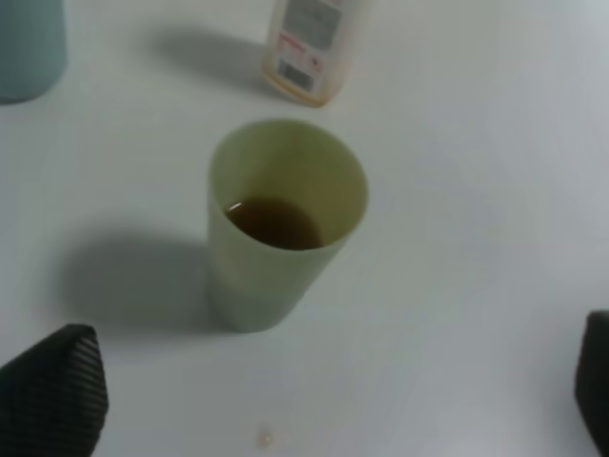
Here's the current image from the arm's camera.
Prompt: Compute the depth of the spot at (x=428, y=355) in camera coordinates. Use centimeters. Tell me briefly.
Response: The spot at (x=428, y=355) has a depth from the camera of 37.4 cm.

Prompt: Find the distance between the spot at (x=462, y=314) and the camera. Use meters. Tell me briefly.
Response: The camera sees the spot at (x=462, y=314) at a depth of 0.398 m.

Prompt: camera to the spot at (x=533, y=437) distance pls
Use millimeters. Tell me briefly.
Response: The z-distance from the camera to the spot at (x=533, y=437) is 356 mm.

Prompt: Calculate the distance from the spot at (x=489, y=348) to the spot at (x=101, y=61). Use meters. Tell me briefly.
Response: The distance of the spot at (x=489, y=348) from the spot at (x=101, y=61) is about 0.358 m.

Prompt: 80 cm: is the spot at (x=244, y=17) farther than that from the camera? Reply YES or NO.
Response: NO.

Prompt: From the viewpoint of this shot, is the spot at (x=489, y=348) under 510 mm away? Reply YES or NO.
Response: YES.

